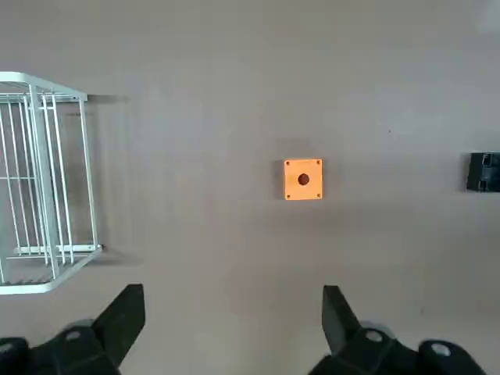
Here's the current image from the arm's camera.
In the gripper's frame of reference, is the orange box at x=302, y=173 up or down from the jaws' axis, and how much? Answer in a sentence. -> Viewed through the wrist-mounted camera, the orange box is displaced vertically from the gripper's boresight by 31 millimeters up.
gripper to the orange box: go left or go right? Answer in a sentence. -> In this image, the orange box sits on the gripper's right.
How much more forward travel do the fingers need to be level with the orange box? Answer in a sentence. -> Moving straight along its axis, the tool tip reaches the level of the orange box after 430 millimeters.
